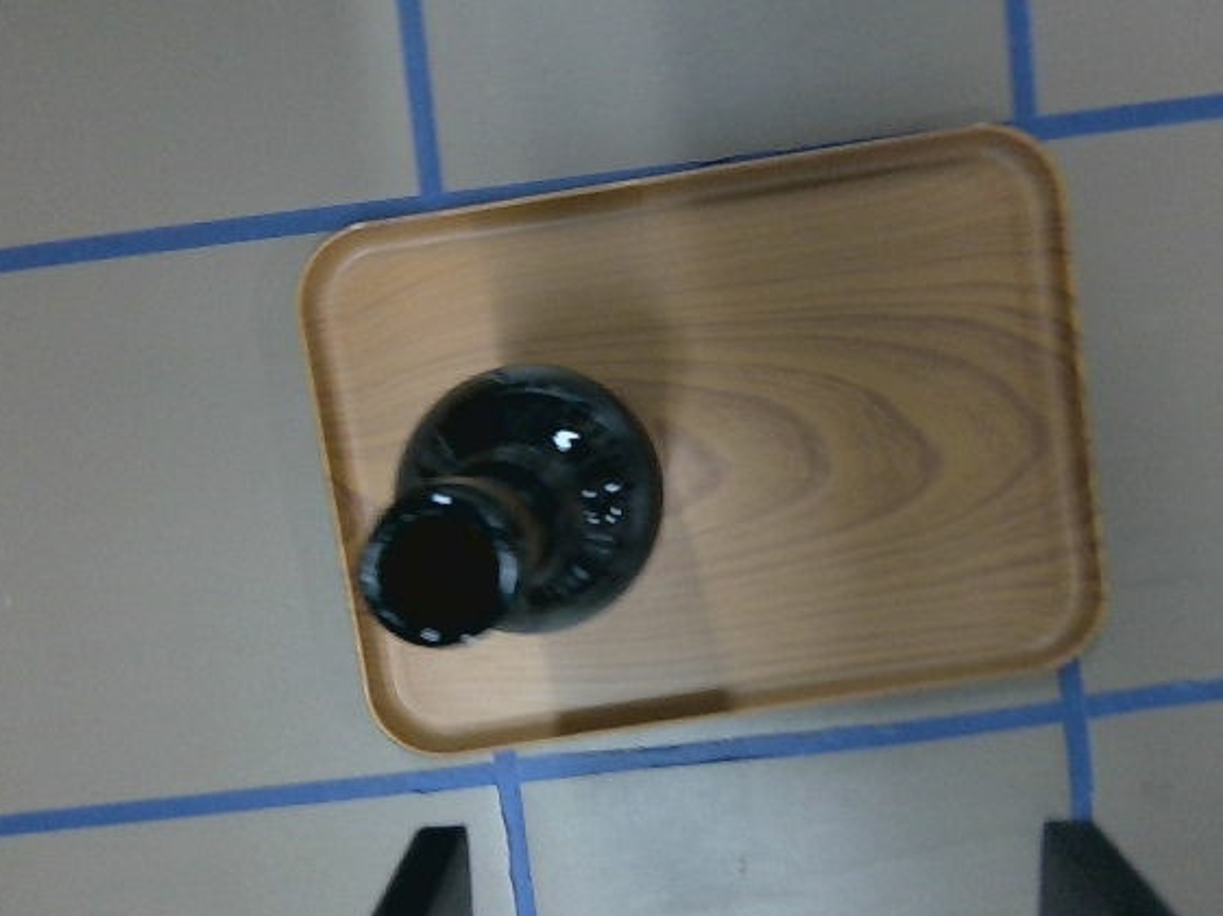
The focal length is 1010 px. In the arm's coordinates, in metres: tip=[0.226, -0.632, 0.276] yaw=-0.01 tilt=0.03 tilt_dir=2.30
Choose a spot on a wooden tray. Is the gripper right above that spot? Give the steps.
Wooden tray: at (836, 330)
Where the gripper would land: (713, 575)
Gap right in the picture ≈ 0.050 m
Gap up in the picture ≈ 0.102 m
Picture right, in the arm's axes = (cos(yaw), sin(yaw)) = (cos(-0.01), sin(-0.01)) = (1.000, -0.010)
Picture up, in the arm's axes = (-sin(yaw), cos(yaw)) = (0.010, 1.000)
Move = gap right × picture right + gap up × picture up = 0.050 × (1.000, -0.010) + 0.102 × (0.010, 1.000) = (0.051, 0.101) m
Goal = tip + move = (0.226, -0.632) + (0.051, 0.101) = (0.277, -0.531) m
Distance to move = √(0.051² + 0.101²) = 0.113 m
Lined up (within 0.02 m)? 0.113 ≥ 0.02, so no
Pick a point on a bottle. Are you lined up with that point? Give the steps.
Bottle: at (522, 520)
Where the gripper would land: (713, 575)
Gap right in the picture ≈ -0.051 m
Gap up in the picture ≈ 0.043 m
Picture right, in the arm's axes = (cos(yaw), sin(yaw)) = (cos(-0.01), sin(-0.01)) = (1.000, -0.010)
Picture up, in the arm's axes = (-sin(yaw), cos(yaw)) = (0.010, 1.000)
Move = gap right × picture right + gap up × picture up = -0.051 × (1.000, -0.010) + 0.043 × (0.010, 1.000) = (-0.051, 0.044) m
Goal = tip + move = (0.226, -0.632) + (-0.051, 0.044) = (0.175, -0.588) m
Distance to move = √((-0.051)² + 0.044²) = 0.067 m
Lined up (within 0.02 m)? 0.067 ≥ 0.02, so no
